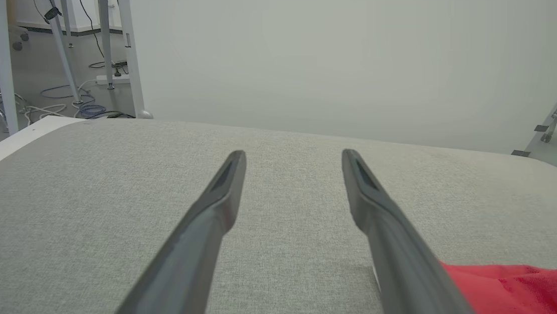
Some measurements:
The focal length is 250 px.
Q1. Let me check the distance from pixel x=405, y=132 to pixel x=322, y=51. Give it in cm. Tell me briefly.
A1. The vector from pixel x=405, y=132 to pixel x=322, y=51 has a length of 34.9 cm.

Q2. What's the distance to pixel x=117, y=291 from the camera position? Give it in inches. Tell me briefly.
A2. Pixel x=117, y=291 appears at a camera distance of 8.0 in.

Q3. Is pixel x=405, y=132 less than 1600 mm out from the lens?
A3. Yes

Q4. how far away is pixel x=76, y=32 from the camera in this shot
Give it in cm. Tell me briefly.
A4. The z-distance from the camera to pixel x=76, y=32 is 235.7 cm.

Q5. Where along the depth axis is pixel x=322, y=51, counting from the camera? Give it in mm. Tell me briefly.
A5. From where the picture was taken, pixel x=322, y=51 is about 600 mm away.

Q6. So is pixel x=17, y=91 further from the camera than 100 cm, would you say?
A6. Yes

